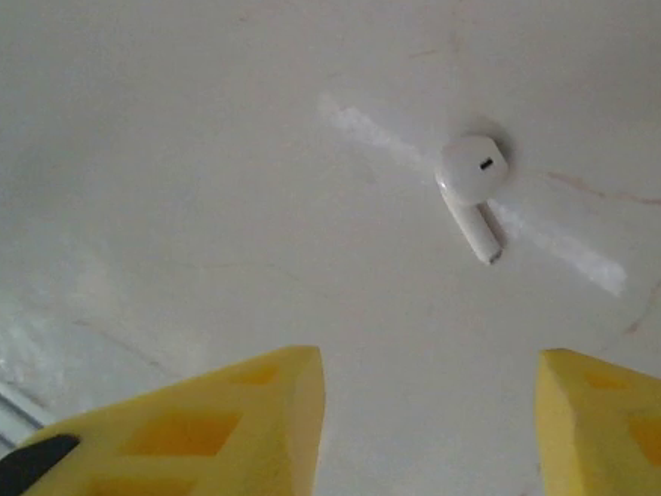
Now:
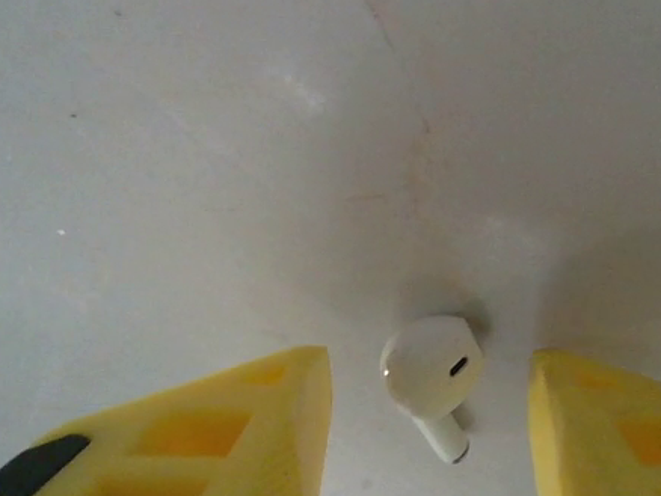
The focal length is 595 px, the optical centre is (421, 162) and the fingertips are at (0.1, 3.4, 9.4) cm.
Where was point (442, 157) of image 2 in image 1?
[473, 17]
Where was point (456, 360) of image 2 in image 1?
[485, 159]
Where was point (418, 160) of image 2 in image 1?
[456, 21]
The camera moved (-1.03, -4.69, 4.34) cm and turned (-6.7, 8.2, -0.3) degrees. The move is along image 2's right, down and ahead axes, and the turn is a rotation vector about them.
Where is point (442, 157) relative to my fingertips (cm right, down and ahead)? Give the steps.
Same point in image 1: (473, 17)
Lens distortion: small
Without the rotation = (473, 17) rotated by (6.7, -8.2, 0.3) degrees = (389, -59)
Parallax in y = -59 − 157 = -216 px
Pixels from centre = -59 − 162 = -221 px
Depth = (focal length × move down − pixels from centre × move ahead) / parallax = (595 × (-4.69) − (-221) × 4.34) / (-216) = (-2790.55 − (-959.14)) / (-216) = -1831.41 / (-216) = 8.5 cm
Right of the camera = (x − centre x) × depth / focal length = (442 − 421) × 8.5 / 595 = 0.3 cm
Down from the camera = (y − centre y) × depth / focal length = (157 − 162) × 8.5 / 595 = -0.1 cm
Offset = (right, down, depth) − fingertips = (0.3, -0.1, 8.5) − (0.1, 3.4, 9.4) = (0.2, -3.5, -0.9) cm
Between the fingers? no
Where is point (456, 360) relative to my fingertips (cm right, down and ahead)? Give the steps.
Same point in image 1: (485, 159)
Lens distortion: small
Without the rotation = (485, 159) rotated by (6.7, -8.2, 0.3) degrees = (400, 89)
Parallax in y = 89 − 360 = -271 px
Pixels from centre = 89 − 162 = -73 px
Depth = (focal length × move down − pixels from centre × move ahead) / parallax = (595 × (-4.69) − (-73) × 4.34) / (-271) = (-2790.55 − (-316.82)) / (-271) = -2473.73 / (-271) = 9.1 cm
Right of the camera = (x − centre x) × depth / focal length = (456 − 421) × 9.1 / 595 = 0.5 cm
Down from the camera = (y − centre y) × depth / focal length = (360 − 162) × 9.1 / 595 = 3.0 cm
Offset = (right, down, depth) − fingertips = (0.5, 3.0, 9.1) − (0.1, 3.4, 9.4) = (0.4, -0.4, -0.3) cm
Between the fingers? yes
